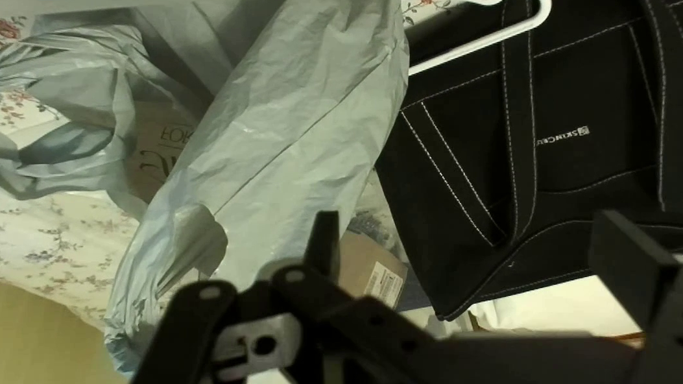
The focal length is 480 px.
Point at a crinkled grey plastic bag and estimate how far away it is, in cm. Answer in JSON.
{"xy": [80, 67], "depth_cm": 31.9}
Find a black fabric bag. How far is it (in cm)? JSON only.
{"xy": [619, 112], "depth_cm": 47.8}
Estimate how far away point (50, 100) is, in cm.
35.5
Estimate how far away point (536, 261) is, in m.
0.58
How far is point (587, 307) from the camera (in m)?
0.81
